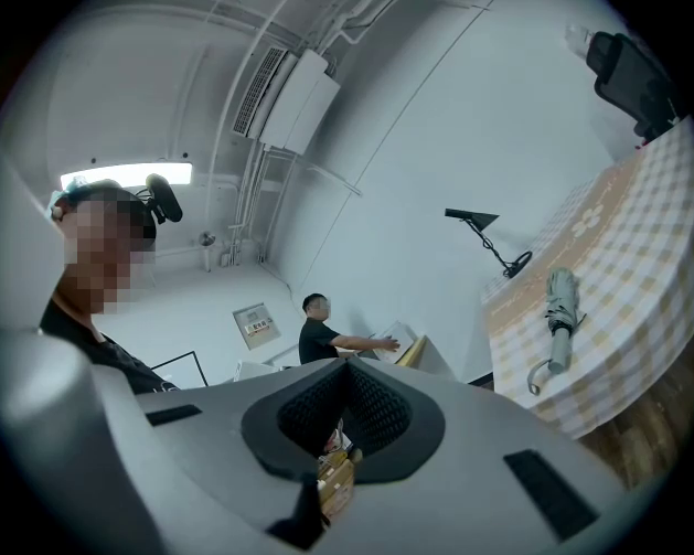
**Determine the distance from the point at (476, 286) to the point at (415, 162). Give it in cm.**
About 106.2 centimetres apart.

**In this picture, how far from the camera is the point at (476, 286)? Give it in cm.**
It's roughly 104.7 centimetres from the lens.

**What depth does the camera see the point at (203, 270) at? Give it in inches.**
The point at (203, 270) sits about 81.2 inches away.

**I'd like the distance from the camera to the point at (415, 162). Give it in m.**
The depth is 1.121 metres.

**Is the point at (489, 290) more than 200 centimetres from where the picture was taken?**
no

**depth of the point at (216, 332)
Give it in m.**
The depth is 1.678 metres.

